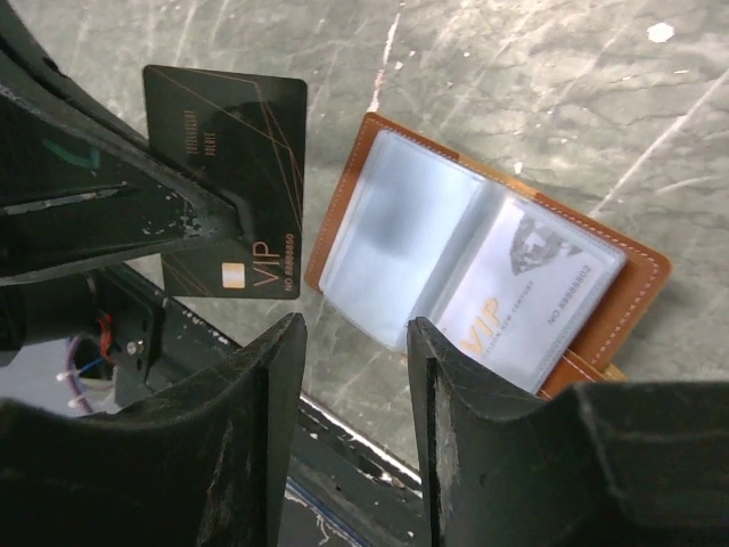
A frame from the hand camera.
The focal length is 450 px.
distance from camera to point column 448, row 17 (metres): 0.207
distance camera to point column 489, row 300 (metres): 0.182
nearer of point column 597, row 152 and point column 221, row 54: point column 597, row 152
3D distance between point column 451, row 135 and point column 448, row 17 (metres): 0.054
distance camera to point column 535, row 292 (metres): 0.166
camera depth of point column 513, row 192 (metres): 0.191
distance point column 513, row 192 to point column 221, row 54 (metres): 0.218
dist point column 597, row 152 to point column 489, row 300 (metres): 0.074
